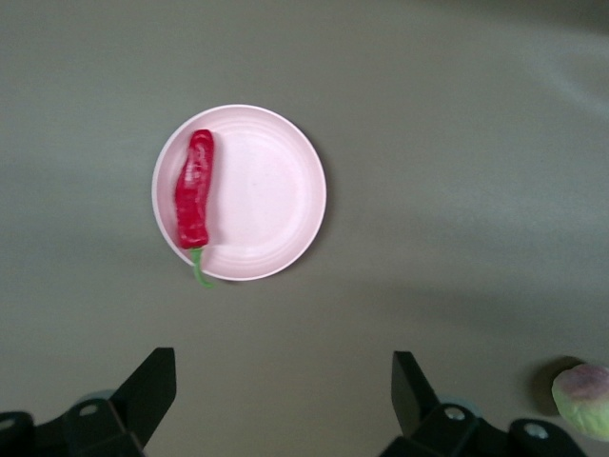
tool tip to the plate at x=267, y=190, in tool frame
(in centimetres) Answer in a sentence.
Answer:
Travel 3.7 centimetres left, 8.7 centimetres up and 27.8 centimetres forward.
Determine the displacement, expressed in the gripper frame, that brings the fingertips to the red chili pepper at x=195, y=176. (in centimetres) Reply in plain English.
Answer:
11.4 centimetres left, 10.2 centimetres up and 25.4 centimetres forward in the hand's frame.
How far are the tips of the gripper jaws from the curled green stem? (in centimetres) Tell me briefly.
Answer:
28.1 centimetres.
